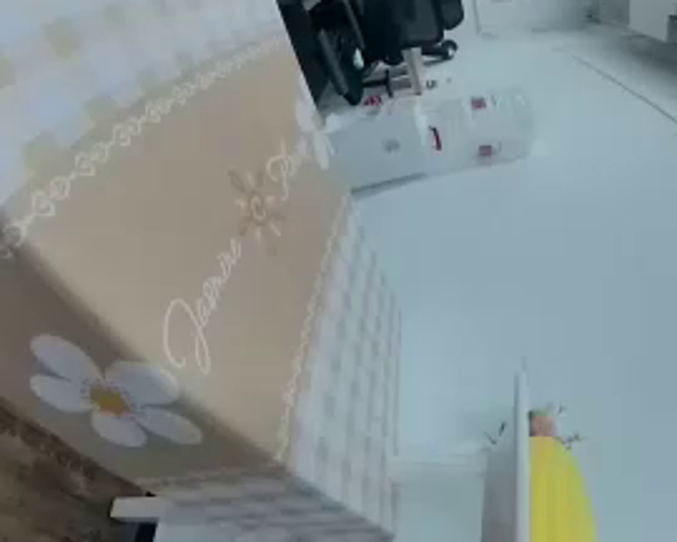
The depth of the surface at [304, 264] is 599 mm.
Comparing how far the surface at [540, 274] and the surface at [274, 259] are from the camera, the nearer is the surface at [274, 259].
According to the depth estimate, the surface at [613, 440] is 528 mm from the camera.
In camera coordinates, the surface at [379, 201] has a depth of 1712 mm.
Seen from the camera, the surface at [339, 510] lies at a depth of 488 mm.
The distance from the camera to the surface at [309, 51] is 1473 mm.
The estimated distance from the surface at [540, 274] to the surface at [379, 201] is 877 mm.
